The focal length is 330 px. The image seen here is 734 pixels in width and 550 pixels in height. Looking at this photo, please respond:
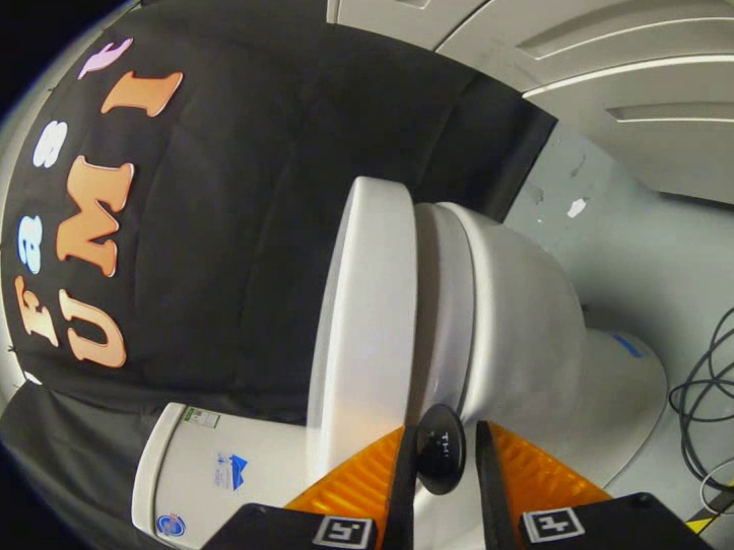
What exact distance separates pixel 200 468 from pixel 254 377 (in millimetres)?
782

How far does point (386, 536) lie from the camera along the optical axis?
5.9cm

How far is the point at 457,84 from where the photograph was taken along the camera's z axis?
2.636 ft

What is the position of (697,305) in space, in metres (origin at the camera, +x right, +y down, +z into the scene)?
(0.451, 0.039, 0.287)

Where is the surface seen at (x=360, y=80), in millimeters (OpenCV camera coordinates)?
(-54, -620, 782)

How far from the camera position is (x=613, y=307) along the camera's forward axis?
18.14 inches

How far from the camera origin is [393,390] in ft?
0.47

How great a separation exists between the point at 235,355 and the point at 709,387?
4.156 feet

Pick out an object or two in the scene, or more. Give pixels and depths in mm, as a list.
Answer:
- tank (198,474): 381 mm

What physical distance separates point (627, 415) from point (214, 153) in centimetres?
108.2

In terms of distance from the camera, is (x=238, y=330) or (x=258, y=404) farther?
(x=258, y=404)

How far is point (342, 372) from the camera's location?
0.473 ft

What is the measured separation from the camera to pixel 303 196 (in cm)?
90.9

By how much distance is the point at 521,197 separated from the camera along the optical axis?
2.879ft

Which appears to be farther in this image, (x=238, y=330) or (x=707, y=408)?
(x=238, y=330)

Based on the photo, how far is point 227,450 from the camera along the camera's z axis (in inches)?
17.29

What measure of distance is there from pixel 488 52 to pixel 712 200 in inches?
16.18

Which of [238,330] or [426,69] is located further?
[238,330]
